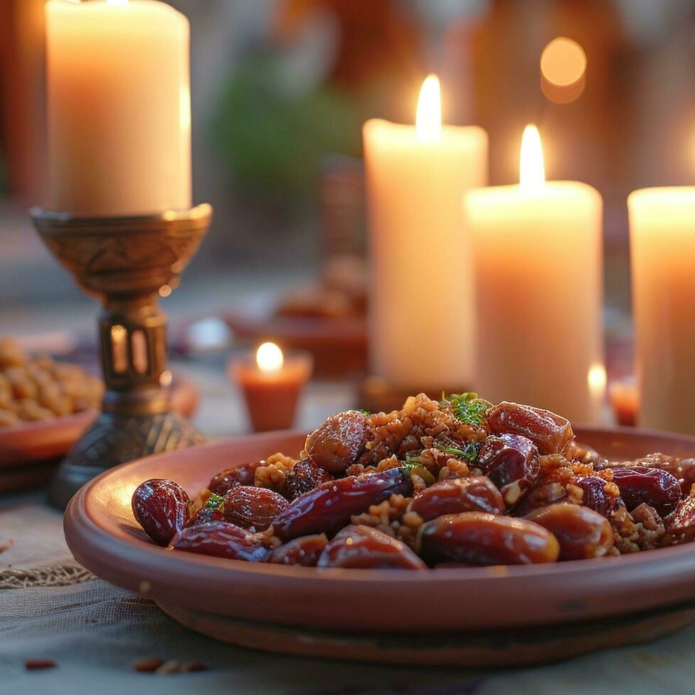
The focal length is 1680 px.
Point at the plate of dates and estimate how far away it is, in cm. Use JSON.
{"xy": [442, 530], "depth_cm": 50.9}
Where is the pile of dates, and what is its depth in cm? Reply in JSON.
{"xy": [444, 501], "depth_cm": 52.5}
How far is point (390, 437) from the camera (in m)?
0.583
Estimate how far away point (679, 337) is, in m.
0.717
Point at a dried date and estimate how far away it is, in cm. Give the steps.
Location: (338, 503)
Edge pixels: (273, 530), (408, 474)
Apparent size = √((408 − 273)² + (530 − 474)²) = 146 px
Actual size ≈ 4.7 cm
Depth = focal length × actual size ÷ apparent size = 1680 × 4.7 ÷ 146 = 54.1 cm
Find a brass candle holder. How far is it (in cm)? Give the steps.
Location: (125, 329)
Edge pixels: (118, 463), (130, 218)
Apparent size = √((130 − 118)² + (463 − 218)²) = 245 px
Actual size ≈ 10.7 cm
Depth = focal length × actual size ÷ apparent size = 1680 × 10.7 ÷ 245 = 73.4 cm
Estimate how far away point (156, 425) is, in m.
0.734
